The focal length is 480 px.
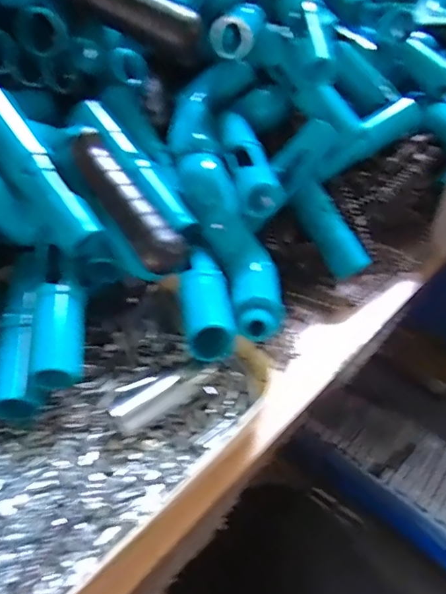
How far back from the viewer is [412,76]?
1.661 ft

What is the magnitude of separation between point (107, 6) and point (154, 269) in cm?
20.2

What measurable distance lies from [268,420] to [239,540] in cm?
25.1

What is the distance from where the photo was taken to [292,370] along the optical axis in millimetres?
366

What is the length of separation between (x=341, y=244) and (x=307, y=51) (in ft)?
0.509

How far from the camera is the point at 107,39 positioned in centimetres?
38.7

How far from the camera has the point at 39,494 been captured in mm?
261

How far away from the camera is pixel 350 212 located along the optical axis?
16.77 inches

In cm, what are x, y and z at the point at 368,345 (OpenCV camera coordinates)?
(11.7, 4.0, 39.0)

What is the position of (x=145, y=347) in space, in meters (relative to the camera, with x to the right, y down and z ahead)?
(-0.056, 0.037, 0.345)

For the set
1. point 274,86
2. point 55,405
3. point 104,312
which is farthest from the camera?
point 274,86

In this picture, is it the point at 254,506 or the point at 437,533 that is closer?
the point at 437,533

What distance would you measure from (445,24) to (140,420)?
0.516m

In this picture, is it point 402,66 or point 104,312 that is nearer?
point 104,312

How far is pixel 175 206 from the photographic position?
1.119ft

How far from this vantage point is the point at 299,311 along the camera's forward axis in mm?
407

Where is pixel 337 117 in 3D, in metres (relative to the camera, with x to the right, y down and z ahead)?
(0.094, -0.148, 0.410)

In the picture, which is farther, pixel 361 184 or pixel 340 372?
pixel 361 184

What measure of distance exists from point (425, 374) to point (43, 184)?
57.7cm

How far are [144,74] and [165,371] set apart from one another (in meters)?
0.249

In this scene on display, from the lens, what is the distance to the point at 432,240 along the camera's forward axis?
46.0 cm

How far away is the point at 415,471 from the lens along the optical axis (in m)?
0.599

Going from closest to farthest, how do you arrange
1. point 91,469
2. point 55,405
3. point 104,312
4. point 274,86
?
point 91,469
point 55,405
point 104,312
point 274,86
